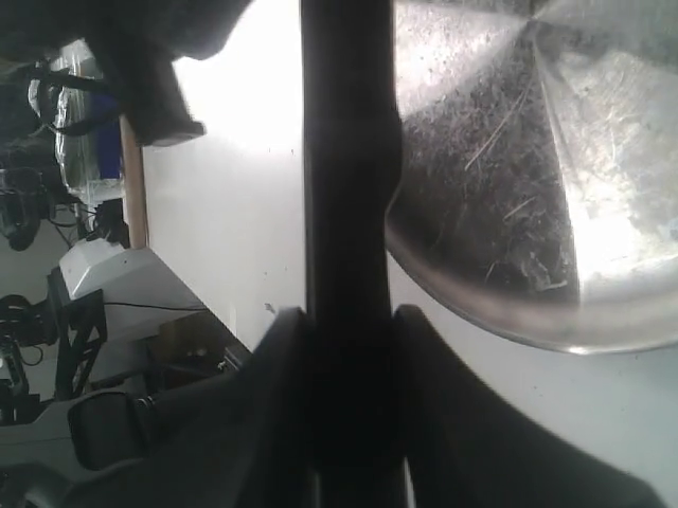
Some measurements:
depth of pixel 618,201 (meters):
0.197
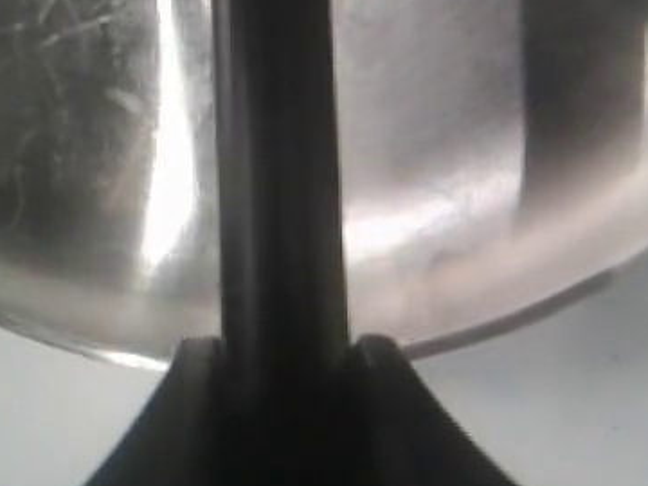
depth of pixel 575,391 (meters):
0.167
